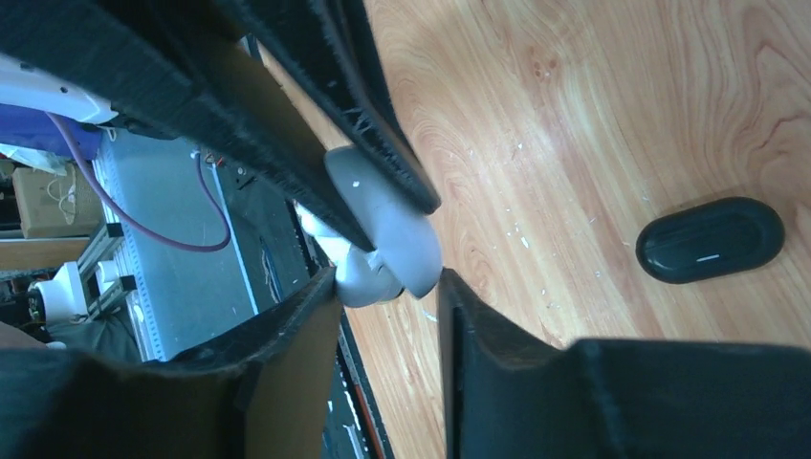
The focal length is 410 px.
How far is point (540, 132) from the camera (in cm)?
28.9
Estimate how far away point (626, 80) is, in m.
0.25
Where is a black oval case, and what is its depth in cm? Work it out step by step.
Location: (722, 238)
Endpoints: (702, 205), (717, 275)
Size in the image = √((717 − 702)² + (275 − 205)²) = 72 px
Actual size ≈ 3.8 cm
Depth = focal length × actual size / size in the image = 410 × 3.8 / 72 = 21.6 cm
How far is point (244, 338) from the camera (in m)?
0.08
